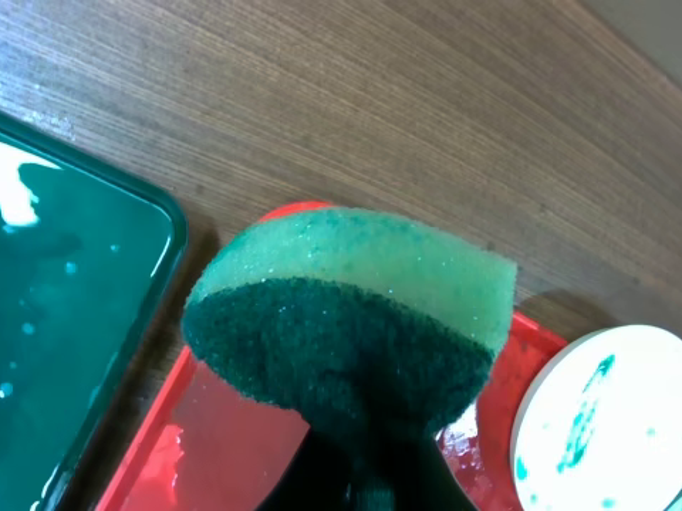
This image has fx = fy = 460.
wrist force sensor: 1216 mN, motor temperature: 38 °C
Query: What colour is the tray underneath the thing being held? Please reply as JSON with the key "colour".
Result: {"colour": "red"}
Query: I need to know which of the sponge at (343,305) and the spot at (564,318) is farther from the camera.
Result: The spot at (564,318).
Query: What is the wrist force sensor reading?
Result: The wrist force sensor reads 1216 mN.
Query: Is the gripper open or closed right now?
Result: It looks closed, pinching the item it is holding.
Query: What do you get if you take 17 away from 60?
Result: Forty-three (43)
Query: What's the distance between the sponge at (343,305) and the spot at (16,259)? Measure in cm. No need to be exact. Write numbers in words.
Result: Twenty-five centimetres.
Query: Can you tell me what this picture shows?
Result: A dark gripper holds a two-layered green sponge above a red tray on a wood-grain surface, with a green tray to the left and a round white object with green smears to the right.
